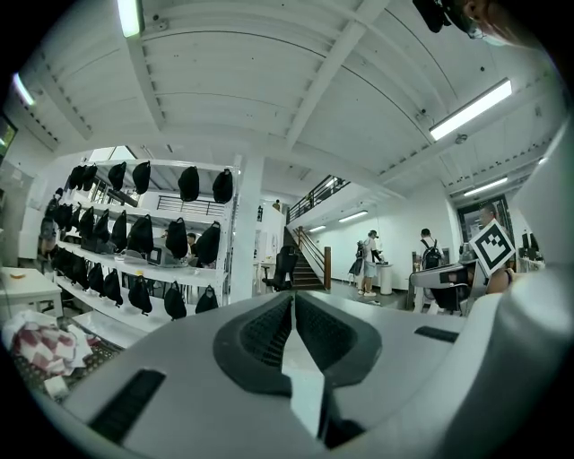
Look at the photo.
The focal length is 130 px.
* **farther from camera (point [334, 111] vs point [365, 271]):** point [365, 271]
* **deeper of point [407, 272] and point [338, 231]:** point [338, 231]
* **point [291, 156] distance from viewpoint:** 6.0 feet
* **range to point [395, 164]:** 6.6 feet
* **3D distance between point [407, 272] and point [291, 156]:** 12.0 feet
